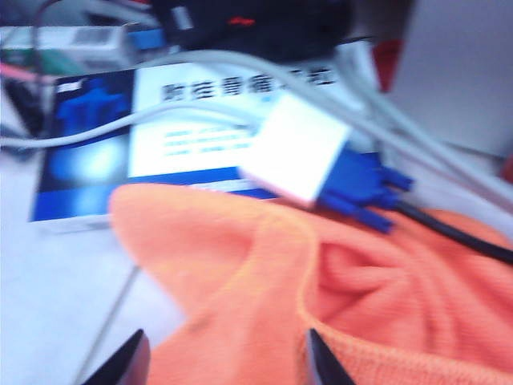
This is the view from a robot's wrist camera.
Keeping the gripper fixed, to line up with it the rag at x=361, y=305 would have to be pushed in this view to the left.
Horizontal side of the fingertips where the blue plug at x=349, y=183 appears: right
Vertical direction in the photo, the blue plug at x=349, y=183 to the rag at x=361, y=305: down.
